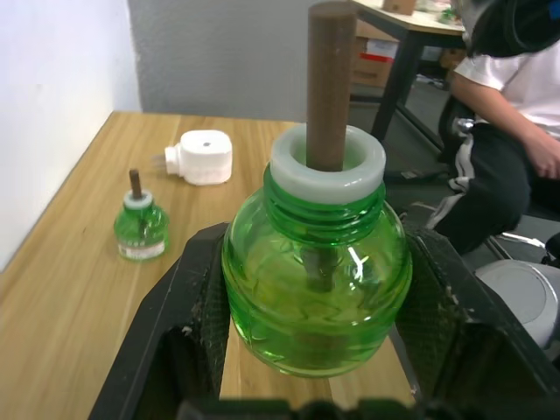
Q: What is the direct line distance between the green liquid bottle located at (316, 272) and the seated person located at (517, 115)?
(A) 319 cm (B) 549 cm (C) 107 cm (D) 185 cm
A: C
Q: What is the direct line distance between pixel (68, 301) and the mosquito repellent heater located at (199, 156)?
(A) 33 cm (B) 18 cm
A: B
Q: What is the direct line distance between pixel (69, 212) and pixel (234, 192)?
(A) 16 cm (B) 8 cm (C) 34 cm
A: A
